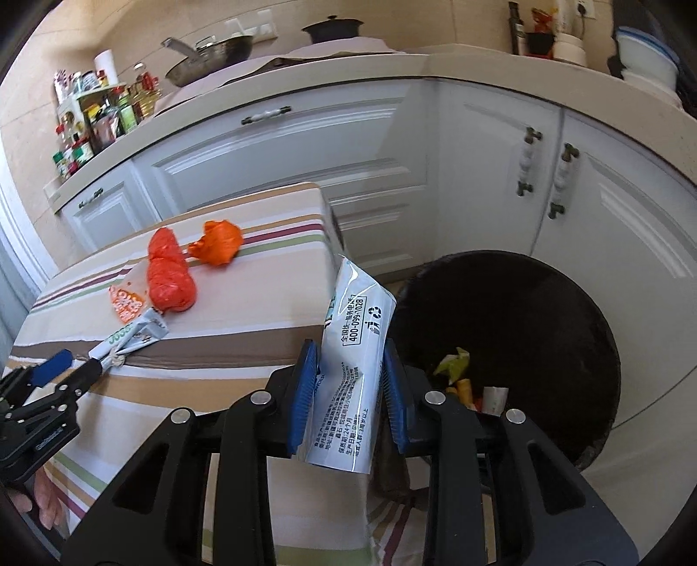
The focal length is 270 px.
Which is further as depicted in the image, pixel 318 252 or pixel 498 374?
pixel 498 374

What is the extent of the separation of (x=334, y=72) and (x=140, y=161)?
0.54 m

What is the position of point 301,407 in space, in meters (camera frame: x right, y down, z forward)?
(-0.016, 0.041, 0.080)

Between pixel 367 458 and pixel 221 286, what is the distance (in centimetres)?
18.9

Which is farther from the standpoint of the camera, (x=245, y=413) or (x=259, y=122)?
(x=259, y=122)

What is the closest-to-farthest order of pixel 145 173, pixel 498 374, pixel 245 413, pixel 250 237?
pixel 245 413 → pixel 250 237 → pixel 498 374 → pixel 145 173

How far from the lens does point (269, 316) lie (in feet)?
0.61

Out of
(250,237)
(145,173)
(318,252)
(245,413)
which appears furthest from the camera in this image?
(145,173)

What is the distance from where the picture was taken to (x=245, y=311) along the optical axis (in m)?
0.19

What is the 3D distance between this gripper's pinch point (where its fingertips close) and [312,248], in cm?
13.0

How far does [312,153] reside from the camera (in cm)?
60.8

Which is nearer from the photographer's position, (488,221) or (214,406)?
(214,406)

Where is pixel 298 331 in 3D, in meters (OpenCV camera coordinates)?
(-0.034, 0.033, 0.172)

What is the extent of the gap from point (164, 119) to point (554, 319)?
834 millimetres

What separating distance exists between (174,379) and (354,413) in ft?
0.47

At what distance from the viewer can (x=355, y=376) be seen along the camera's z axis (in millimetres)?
99

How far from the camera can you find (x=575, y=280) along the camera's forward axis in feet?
0.98

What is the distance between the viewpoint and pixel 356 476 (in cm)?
10.7

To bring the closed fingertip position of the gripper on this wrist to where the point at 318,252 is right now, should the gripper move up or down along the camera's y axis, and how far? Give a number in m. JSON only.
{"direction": "up", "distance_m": 0.062}

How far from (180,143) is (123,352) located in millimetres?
567

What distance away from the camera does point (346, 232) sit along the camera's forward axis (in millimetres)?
795

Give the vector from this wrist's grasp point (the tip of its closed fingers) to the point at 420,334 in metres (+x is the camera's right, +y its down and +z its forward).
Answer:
(0.087, 0.030, 0.194)

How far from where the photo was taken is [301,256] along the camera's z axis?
0.23 meters

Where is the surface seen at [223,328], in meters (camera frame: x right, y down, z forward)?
(-0.094, 0.036, 0.183)

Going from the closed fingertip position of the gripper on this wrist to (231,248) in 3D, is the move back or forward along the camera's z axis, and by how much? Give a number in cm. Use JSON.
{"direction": "forward", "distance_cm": 9.7}

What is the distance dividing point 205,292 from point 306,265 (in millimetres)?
96

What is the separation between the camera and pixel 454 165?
584 mm
